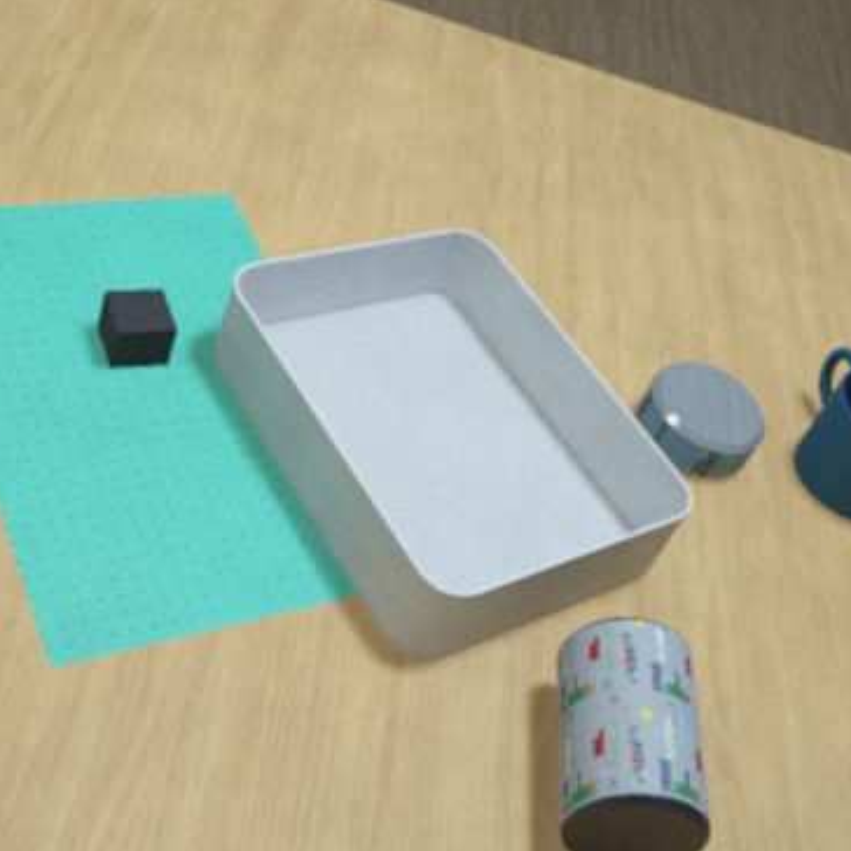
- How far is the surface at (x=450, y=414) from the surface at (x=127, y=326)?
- 21.6cm.
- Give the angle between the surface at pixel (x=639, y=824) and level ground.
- 90°.
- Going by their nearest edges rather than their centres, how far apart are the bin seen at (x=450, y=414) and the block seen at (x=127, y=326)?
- 3.0cm.
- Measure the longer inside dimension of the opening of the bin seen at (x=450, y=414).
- 25.8cm.
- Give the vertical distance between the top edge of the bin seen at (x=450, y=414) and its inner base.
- 6.0cm.
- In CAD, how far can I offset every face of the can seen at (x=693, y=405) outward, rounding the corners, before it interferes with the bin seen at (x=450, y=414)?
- 5.6cm.
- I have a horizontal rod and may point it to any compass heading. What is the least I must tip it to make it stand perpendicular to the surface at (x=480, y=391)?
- 90°.
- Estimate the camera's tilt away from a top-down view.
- 46°.
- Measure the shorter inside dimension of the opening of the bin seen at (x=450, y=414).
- 19.7cm.
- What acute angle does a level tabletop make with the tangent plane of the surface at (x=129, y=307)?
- 0°.
